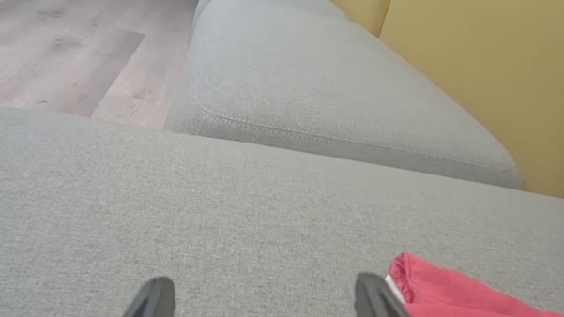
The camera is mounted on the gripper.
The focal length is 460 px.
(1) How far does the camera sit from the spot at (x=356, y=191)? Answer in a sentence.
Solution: The spot at (x=356, y=191) sits about 40.9 cm away.
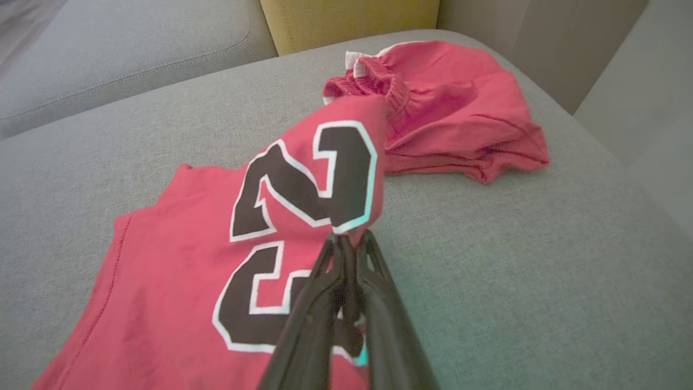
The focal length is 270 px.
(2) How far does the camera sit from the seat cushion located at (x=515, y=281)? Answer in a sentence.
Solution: The seat cushion located at (x=515, y=281) sits about 17.7 cm away.
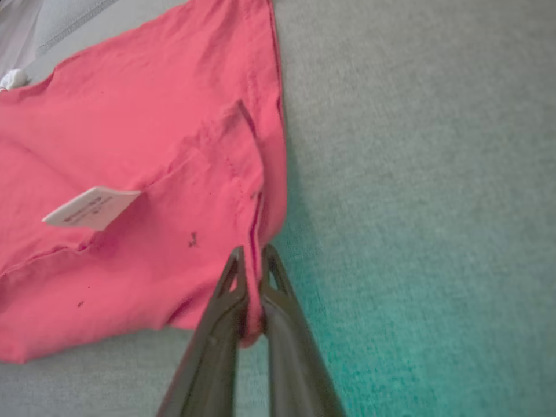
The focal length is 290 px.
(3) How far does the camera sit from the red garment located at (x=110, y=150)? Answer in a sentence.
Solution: The red garment located at (x=110, y=150) sits about 17.6 cm away.
